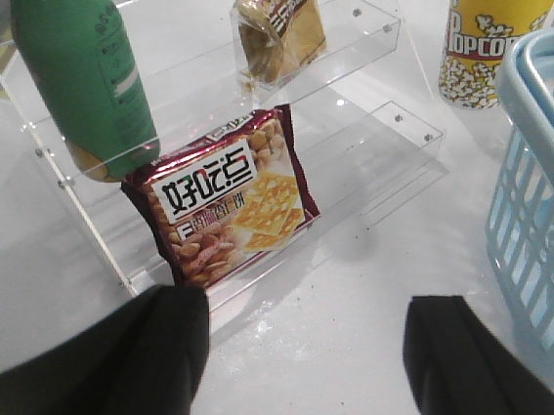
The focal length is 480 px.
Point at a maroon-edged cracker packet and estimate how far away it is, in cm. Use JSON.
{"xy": [225, 200], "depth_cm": 37.3}
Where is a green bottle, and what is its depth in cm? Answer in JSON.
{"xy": [72, 43], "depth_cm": 28.6}
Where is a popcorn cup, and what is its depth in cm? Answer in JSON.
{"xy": [485, 28], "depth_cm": 50.5}
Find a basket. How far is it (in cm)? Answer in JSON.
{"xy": [545, 65], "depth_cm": 35.3}
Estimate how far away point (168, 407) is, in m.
0.078
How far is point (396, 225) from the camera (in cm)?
47.0
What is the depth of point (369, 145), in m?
0.548
